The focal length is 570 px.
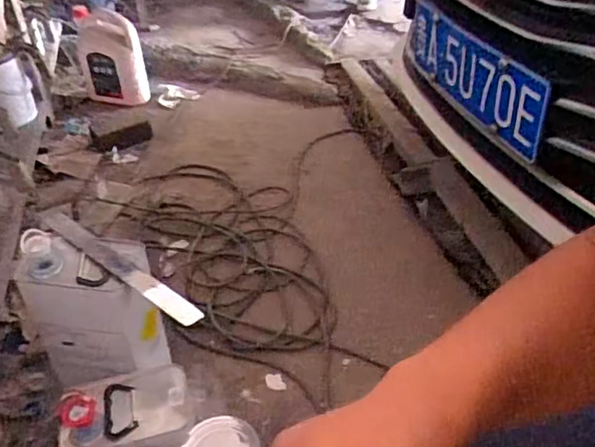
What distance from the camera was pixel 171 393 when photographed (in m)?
0.831

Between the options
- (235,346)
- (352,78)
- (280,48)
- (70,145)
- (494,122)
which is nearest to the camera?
(494,122)

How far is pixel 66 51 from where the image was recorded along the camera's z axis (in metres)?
2.176

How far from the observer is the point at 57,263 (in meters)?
0.820

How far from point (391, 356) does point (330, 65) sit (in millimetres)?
1371

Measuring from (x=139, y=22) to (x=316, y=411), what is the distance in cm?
214.9

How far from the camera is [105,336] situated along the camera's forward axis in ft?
2.822

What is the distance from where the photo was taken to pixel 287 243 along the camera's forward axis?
4.352ft

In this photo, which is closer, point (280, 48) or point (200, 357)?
point (200, 357)

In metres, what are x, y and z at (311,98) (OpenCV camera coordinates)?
(0.049, -0.429, 1.948)

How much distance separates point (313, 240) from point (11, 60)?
930 mm

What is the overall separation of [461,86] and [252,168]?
2.381 ft

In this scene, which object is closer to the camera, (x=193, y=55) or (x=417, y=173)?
(x=417, y=173)

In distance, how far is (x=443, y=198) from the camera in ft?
4.892

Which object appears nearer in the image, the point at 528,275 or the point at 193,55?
the point at 528,275

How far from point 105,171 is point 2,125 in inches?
11.18

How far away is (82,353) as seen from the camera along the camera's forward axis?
86.0 cm

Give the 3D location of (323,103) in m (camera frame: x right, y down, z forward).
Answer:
(0.091, -0.412, 1.953)

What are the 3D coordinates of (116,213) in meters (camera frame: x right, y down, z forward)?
(-0.434, -0.024, 1.359)

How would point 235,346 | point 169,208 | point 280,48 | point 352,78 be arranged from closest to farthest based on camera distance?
point 235,346
point 169,208
point 352,78
point 280,48

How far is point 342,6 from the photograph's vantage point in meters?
2.712

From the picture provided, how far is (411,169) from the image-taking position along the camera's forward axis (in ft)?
5.083

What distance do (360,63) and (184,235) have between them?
1.140m
